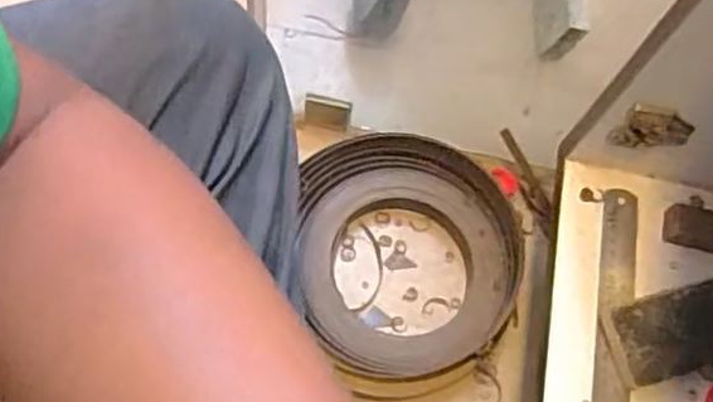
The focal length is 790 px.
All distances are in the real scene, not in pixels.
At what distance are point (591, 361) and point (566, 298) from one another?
0.05 m

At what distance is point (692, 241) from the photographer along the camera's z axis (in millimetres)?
627

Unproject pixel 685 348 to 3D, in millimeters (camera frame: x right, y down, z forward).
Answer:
(236, 106, 578)

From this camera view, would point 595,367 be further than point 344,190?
No

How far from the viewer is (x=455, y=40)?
2.885ft

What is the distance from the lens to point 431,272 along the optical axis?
0.76 meters

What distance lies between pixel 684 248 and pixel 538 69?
319 mm

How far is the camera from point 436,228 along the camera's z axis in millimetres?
774

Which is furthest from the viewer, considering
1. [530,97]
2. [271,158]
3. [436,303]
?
[530,97]

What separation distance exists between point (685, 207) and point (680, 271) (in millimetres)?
50

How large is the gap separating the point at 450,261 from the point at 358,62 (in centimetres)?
23.8

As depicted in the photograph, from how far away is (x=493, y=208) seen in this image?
2.459ft

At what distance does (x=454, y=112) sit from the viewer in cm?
83.3

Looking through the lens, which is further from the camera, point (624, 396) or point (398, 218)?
point (398, 218)

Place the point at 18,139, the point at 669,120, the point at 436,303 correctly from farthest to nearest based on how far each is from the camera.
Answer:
1. the point at 436,303
2. the point at 669,120
3. the point at 18,139

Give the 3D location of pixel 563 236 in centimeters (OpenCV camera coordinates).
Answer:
(16.5, 2.8, 64.0)

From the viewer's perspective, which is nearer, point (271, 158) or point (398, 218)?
point (271, 158)

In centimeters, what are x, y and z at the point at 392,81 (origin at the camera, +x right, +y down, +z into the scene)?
(3.8, -12.6, 83.7)

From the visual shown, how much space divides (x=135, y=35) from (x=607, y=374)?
1.331 feet

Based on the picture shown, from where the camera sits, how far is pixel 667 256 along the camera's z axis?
0.62m

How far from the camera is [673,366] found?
1.911 ft

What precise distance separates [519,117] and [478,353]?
279 mm

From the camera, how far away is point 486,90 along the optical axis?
2.822 feet
